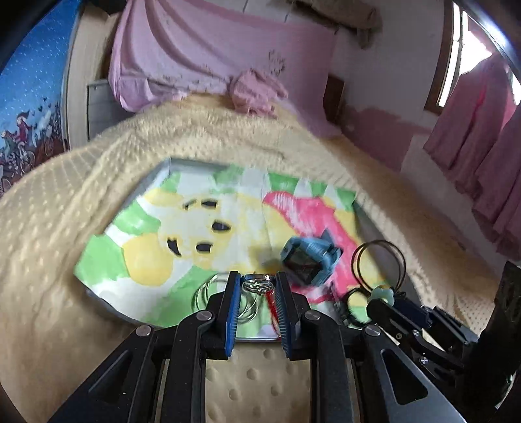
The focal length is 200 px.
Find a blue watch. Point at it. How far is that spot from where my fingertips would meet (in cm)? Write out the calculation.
Where the fingertips would meet: pixel (257, 279), depth ≈ 13.1 cm
Blue watch: pixel (309, 256), depth ≈ 18.8 cm
Forward = object depth - fingertip depth = 18.8 - 13.1 = 5.7 cm
Right of the fingertips ≈ 5.1 cm
Down from the fingertips ≈ -0.6 cm
Straight-line distance = √(forward² + right² + down²) = √(5.7² + 5.1² + (-0.6)²) = 7.7 cm
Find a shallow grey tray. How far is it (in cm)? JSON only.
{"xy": [169, 164], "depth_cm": 28.1}
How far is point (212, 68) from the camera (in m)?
0.969
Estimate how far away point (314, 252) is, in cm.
18.6
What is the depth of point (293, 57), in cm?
113.9
